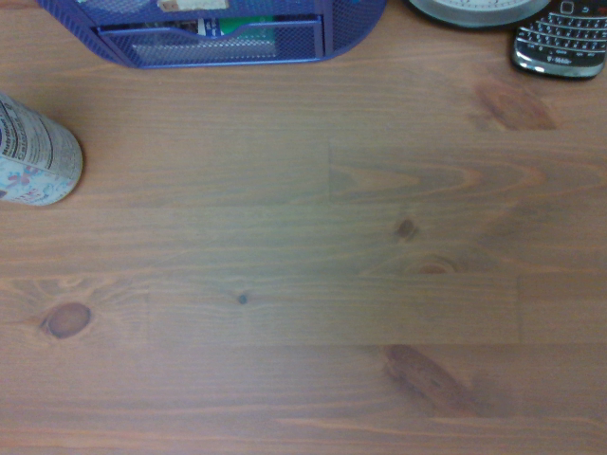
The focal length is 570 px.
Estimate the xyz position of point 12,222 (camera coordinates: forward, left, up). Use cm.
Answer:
(37.1, 18.7, 0.0)

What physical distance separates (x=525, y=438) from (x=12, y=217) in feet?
1.123

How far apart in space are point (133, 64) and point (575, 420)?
345 mm

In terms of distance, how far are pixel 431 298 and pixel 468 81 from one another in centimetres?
13.5

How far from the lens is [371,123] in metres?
0.359

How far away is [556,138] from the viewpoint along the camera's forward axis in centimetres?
35.1

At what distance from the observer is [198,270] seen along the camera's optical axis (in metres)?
0.360

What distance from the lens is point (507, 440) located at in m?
0.338

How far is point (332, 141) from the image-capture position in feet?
1.183

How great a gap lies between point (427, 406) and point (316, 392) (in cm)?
6.6

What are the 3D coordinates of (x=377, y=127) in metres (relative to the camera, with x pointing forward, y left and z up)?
(0.359, -0.046, 0.059)

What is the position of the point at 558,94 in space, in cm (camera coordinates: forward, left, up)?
(35.3, -15.4, 7.8)

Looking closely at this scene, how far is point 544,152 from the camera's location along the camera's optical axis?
1.151ft

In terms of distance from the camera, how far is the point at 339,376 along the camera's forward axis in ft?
1.138

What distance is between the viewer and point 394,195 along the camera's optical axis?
0.355 metres

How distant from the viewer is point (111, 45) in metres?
0.342

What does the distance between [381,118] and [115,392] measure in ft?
0.773

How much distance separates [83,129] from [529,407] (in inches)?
12.75
